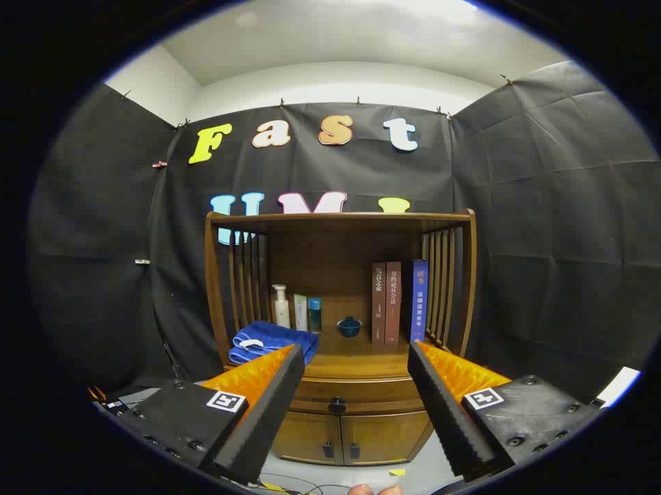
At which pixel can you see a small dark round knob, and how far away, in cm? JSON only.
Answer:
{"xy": [337, 405], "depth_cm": 35.4}

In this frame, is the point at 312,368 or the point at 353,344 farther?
the point at 353,344

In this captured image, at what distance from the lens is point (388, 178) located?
110.9 cm

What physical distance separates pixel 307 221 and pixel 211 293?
271 millimetres

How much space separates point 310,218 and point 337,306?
436 millimetres

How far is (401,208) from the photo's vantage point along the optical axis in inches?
43.09

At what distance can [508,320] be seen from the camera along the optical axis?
0.68 meters

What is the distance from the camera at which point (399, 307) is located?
0.56 metres

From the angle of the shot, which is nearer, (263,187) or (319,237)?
(319,237)

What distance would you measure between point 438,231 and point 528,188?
569mm

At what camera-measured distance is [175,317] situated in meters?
1.10

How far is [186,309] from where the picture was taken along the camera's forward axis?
1109 millimetres

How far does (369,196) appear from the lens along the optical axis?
110.0 cm

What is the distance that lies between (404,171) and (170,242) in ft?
4.71

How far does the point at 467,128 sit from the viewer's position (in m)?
0.99

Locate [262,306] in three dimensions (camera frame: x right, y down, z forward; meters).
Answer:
(-0.229, 0.219, 0.702)

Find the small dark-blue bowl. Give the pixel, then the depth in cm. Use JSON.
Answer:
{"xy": [349, 326], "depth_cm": 62.3}

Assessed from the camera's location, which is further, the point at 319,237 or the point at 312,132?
the point at 312,132

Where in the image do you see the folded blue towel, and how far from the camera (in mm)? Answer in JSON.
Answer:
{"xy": [271, 342], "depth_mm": 477}

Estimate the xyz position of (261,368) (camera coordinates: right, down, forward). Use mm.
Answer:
(-40, 76, 104)
